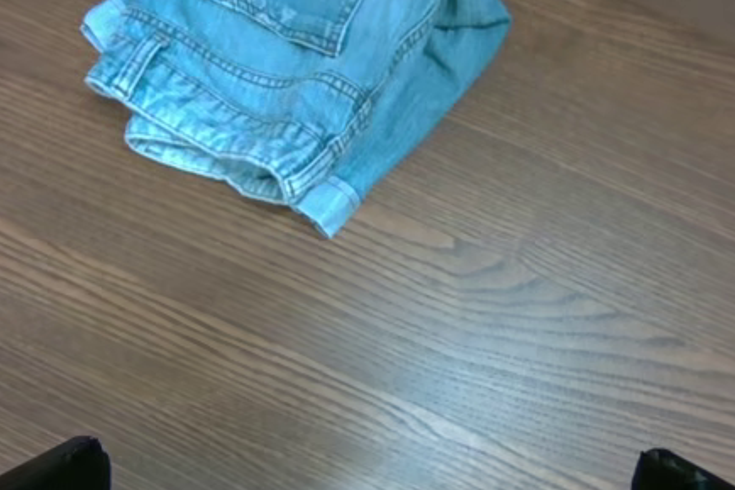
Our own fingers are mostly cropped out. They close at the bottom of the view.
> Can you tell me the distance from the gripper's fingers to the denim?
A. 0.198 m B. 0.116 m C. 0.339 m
C
